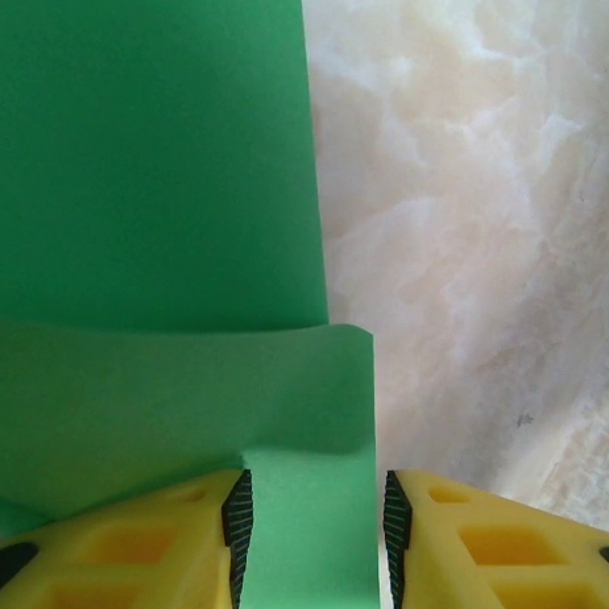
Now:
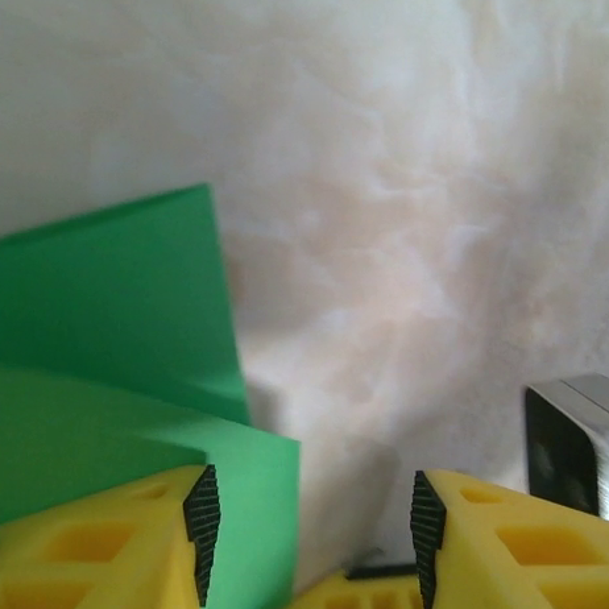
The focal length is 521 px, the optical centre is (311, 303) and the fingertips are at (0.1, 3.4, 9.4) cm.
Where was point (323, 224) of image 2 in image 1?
[414, 79]
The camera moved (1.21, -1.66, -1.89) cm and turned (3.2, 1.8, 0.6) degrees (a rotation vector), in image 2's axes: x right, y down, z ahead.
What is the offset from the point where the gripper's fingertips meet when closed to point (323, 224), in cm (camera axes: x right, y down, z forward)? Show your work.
In image 1: (414, 79)
Lens distortion: small
Without the rotation = (414, 79) rotated by (-3.2, -1.8, -0.6) degrees = (393, 113)
Shift in y = 113 - 224 = -111 px
Pixels from centre = 113 - 303 = -190 px
Depth = (focal length * move down - pixels from centre * move ahead) / shift = (521 * (-1.66) - (-190) * (-1.89)) / (-111) = (-864.86 - 359.1) / (-111) = -1223.96 / (-111) = 11.0 cm
Right of the camera = (x - centre x) * depth / focal length = (323 - 311) * 11.0 / 521 = 0.3 cm
Down from the camera = (y - centre y) * depth / focal length = (224 - 303) * 11.0 / 521 = -1.7 cm
Offset = (right, down, depth) - fingertips = (0.3, -1.7, 11.0) - (0.1, 3.4, 9.4) = (0.2, -5.1, 1.6) cm
Between the fingers? no
